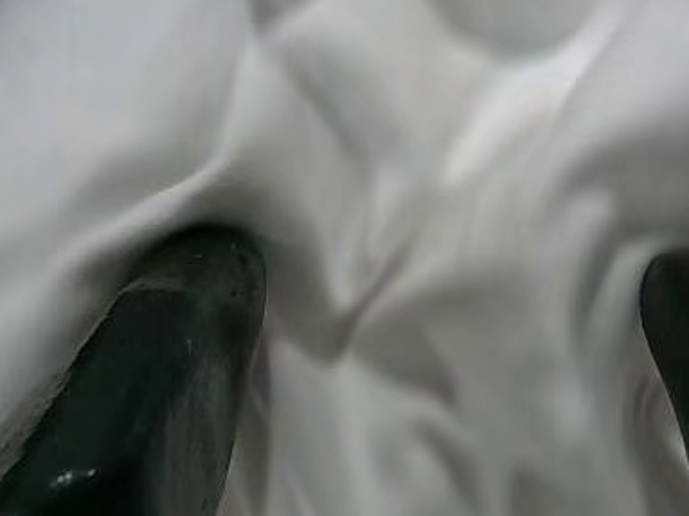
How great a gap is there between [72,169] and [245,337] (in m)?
0.03

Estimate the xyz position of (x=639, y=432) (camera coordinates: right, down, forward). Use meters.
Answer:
(0.040, 0.024, 0.098)

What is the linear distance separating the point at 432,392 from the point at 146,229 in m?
0.05

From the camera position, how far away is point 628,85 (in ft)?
0.32

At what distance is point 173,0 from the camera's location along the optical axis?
0.10 meters

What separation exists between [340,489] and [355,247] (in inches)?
1.51

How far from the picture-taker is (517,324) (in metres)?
0.10

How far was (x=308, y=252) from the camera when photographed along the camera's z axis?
10.0 centimetres

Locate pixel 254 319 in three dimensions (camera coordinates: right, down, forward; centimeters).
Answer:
(-1.0, 0.7, 8.5)

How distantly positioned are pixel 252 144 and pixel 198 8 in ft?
0.07

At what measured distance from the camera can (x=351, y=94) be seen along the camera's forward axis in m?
0.10

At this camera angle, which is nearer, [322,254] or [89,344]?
[89,344]

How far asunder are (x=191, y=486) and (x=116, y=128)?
0.147 ft

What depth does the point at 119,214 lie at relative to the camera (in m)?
0.09

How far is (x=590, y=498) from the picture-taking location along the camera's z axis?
103mm

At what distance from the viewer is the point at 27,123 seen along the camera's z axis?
0.307 feet

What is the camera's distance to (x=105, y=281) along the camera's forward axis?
8.8 cm

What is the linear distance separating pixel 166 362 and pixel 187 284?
1.2 centimetres

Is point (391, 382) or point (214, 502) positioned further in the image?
point (391, 382)

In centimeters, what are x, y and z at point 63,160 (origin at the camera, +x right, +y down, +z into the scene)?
(-3.4, -1.2, 9.1)
